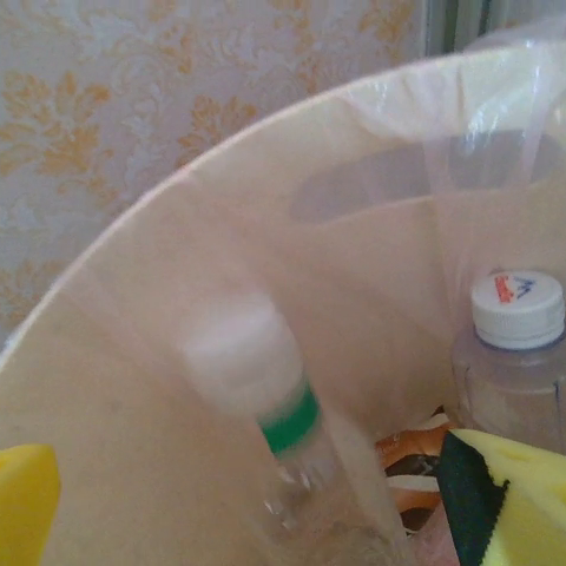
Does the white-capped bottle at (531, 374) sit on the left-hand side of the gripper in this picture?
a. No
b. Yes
a
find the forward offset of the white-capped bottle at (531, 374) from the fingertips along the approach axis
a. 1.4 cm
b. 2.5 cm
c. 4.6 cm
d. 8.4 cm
d
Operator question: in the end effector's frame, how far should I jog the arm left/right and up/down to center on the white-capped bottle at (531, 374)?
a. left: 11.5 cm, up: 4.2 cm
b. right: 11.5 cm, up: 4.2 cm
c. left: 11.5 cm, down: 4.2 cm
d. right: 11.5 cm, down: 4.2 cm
d
